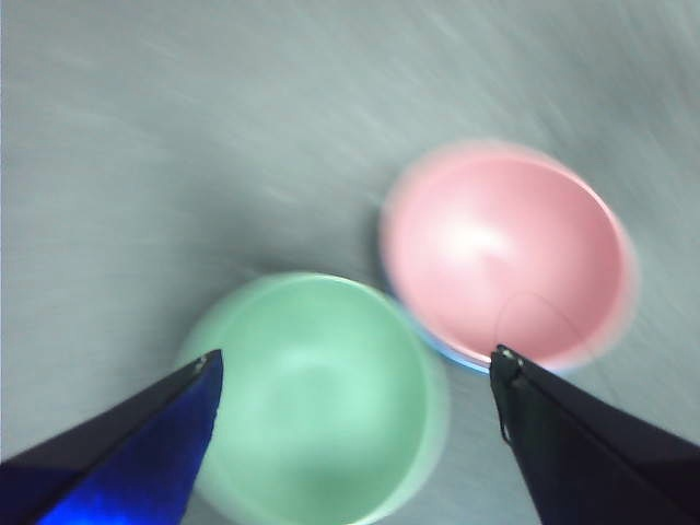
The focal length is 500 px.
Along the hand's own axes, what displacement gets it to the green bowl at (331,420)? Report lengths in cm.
left by 1.9, down by 16.0, forward by 18.1

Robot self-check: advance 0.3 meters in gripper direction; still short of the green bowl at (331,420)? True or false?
False

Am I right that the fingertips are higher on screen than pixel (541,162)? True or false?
False

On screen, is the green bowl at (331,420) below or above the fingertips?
Below

